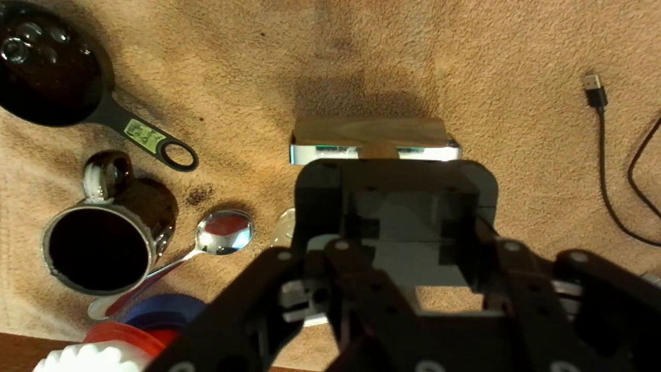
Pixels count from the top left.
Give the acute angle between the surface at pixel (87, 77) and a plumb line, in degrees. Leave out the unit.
83
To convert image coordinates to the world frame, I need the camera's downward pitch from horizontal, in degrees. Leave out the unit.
70
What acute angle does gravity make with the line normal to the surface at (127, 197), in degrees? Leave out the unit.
88
